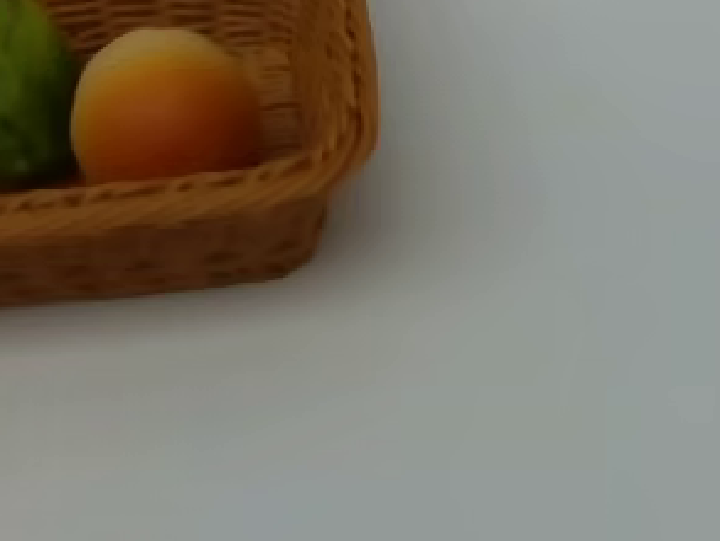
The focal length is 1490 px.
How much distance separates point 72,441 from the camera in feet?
1.661

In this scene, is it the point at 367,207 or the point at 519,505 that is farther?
the point at 367,207

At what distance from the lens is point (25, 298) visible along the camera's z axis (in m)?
0.549

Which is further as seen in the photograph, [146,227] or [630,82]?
[630,82]

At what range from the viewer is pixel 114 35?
66.5 cm

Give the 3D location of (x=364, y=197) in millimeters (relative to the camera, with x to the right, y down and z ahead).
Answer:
(2, -28, 586)

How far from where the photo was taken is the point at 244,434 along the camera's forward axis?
1.646 feet

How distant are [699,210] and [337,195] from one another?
0.457 ft

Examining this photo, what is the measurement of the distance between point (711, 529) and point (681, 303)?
0.100 metres

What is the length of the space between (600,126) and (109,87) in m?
0.199

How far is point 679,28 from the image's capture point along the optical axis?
0.651 m

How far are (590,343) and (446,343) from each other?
5.1cm

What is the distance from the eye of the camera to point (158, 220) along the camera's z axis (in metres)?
0.492

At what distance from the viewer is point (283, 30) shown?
0.654 m

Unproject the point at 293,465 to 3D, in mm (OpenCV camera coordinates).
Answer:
(-22, 64, 490)

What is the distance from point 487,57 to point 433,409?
202 millimetres

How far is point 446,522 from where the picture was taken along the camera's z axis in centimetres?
46.8

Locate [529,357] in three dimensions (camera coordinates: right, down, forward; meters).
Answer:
(0.059, 0.030, 0.517)

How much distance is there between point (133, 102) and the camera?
527 mm

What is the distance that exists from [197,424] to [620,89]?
0.237m

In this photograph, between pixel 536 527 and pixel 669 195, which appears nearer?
pixel 536 527
